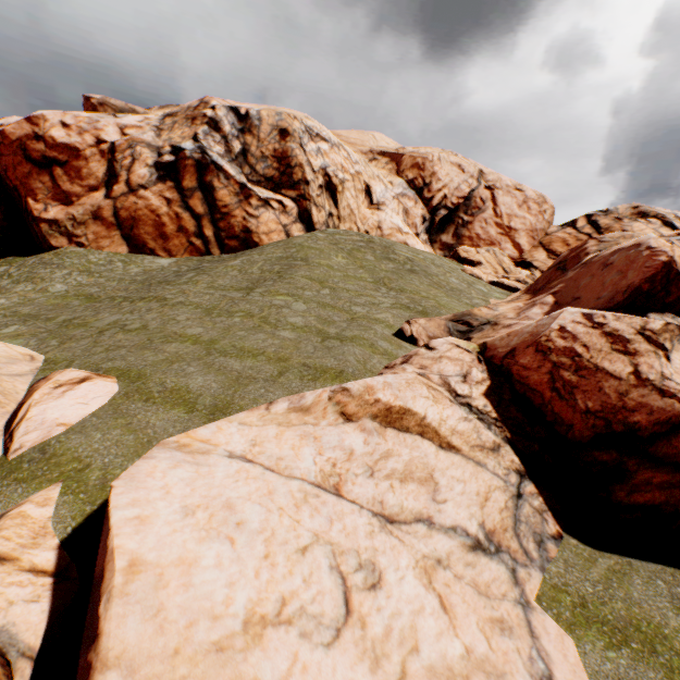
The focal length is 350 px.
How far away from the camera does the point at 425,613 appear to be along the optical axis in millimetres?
5323

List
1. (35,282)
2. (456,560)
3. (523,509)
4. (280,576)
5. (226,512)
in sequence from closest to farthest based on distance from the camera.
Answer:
1. (280,576)
2. (226,512)
3. (456,560)
4. (523,509)
5. (35,282)

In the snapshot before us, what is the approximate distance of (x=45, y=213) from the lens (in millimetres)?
27868

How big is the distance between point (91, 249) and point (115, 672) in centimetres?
3175

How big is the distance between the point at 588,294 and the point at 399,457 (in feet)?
29.7

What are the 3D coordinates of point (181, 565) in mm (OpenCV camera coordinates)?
(-2037, 2882, 4473)

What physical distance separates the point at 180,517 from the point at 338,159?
3794cm

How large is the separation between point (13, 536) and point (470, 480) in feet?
27.2

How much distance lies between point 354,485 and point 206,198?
2906 cm

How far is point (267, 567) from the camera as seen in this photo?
4.91 m

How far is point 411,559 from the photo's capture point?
602 cm

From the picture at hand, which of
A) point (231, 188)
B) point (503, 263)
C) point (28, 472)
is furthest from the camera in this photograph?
point (503, 263)

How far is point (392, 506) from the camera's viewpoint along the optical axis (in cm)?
684

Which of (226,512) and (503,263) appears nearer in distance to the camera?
(226,512)

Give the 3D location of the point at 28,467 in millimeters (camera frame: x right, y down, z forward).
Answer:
(-6210, 2533, 6948)

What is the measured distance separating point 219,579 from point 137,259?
96.7 feet

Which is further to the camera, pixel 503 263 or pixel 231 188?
pixel 503 263

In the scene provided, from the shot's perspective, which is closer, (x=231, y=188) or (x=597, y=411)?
(x=597, y=411)

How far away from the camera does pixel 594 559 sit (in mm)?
7097

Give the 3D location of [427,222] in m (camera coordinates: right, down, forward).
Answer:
(12.22, -16.56, 48.87)

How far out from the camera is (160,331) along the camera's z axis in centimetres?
1423

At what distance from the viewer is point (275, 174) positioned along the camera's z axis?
32185 millimetres

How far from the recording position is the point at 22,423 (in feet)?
26.5
